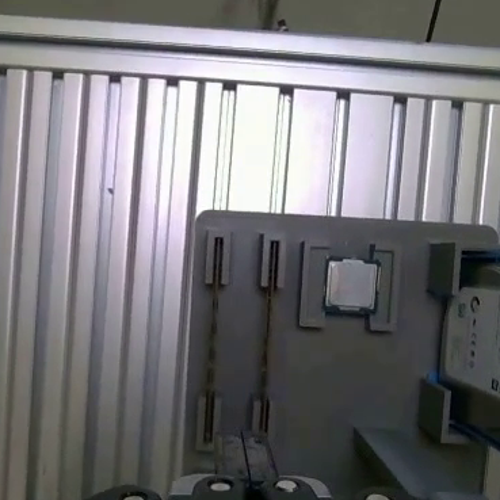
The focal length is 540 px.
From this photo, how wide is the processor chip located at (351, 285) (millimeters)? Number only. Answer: 33
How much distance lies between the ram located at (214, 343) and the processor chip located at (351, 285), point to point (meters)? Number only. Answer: 0.099
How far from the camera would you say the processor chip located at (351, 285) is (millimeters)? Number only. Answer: 352
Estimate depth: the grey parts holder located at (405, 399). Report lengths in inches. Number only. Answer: 14.4
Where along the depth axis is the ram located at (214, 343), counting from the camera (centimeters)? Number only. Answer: 36.5
